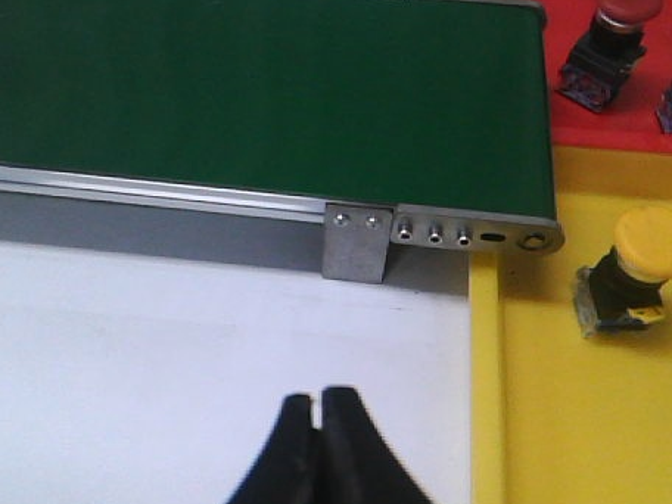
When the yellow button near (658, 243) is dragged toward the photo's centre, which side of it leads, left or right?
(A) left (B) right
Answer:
(A)
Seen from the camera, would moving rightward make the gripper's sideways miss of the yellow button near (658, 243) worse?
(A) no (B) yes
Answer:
(A)
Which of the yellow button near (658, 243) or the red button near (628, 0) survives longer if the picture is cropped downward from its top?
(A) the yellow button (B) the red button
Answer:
(A)
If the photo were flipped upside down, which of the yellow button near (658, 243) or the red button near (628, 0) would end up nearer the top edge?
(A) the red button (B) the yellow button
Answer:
(B)
